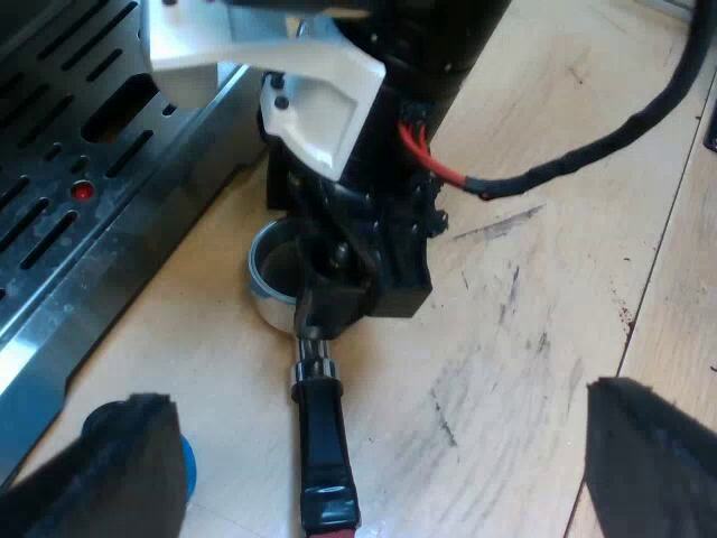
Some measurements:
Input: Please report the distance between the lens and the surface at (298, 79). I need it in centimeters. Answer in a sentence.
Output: From where the picture was taken, the surface at (298, 79) is about 23.9 centimeters away.
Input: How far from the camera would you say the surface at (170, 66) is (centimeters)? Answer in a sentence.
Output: The estimated depth of the surface at (170, 66) from the camera is 21.0 centimeters.
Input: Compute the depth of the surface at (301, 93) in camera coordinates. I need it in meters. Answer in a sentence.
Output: The surface at (301, 93) appears at a camera distance of 0.242 meters.
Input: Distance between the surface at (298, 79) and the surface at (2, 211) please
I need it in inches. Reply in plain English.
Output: Straight-line distance, the surface at (298, 79) to the surface at (2, 211): 6.5 inches.
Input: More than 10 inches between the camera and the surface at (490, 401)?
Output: Yes
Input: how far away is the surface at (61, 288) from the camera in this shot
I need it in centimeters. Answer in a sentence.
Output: The surface at (61, 288) is at a depth of 30.1 centimeters.
